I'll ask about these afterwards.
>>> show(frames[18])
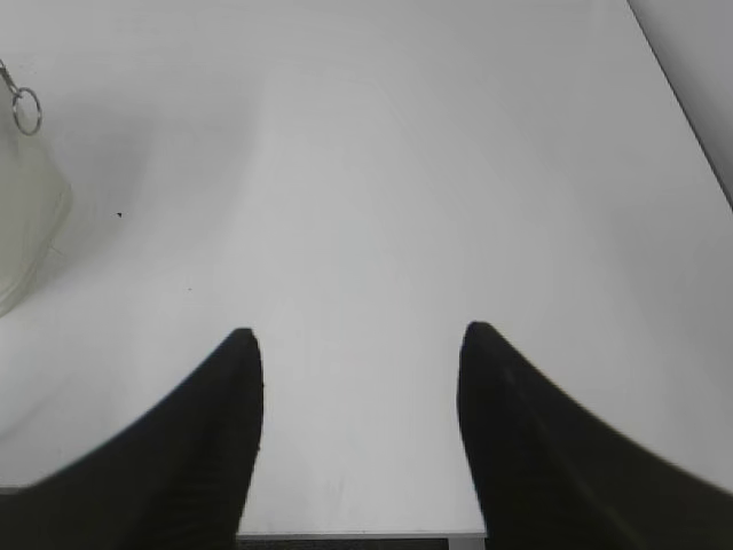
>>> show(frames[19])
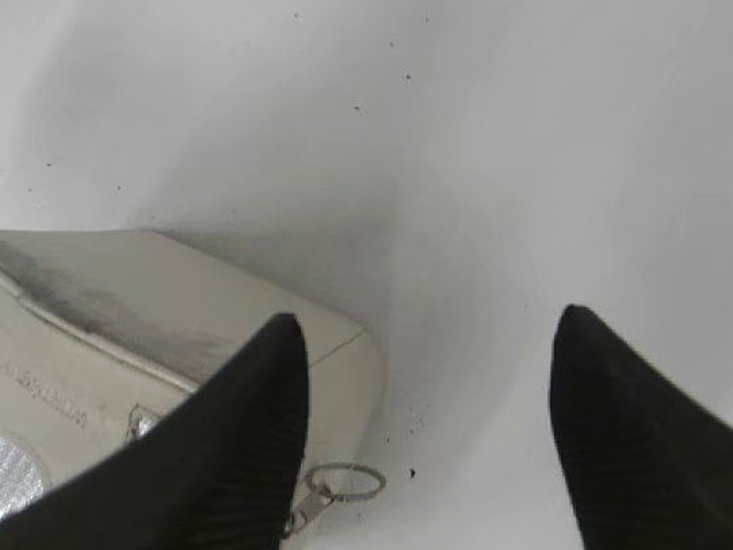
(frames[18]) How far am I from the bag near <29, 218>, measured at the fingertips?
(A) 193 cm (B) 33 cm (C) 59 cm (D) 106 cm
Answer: B
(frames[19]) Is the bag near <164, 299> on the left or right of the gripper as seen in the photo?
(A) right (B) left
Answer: B
